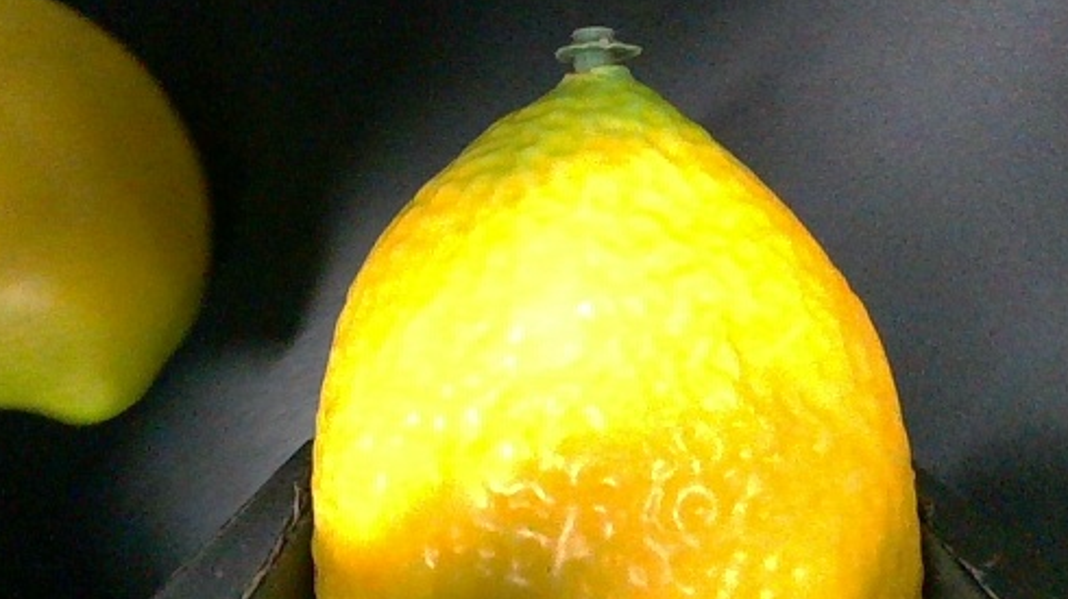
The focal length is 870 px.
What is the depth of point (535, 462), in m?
0.069
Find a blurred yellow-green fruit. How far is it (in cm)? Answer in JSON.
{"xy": [7, 205], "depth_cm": 12.6}
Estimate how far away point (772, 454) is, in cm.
7.0
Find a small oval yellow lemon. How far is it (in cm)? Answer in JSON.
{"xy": [617, 401], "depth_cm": 6.9}
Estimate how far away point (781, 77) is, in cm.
14.2
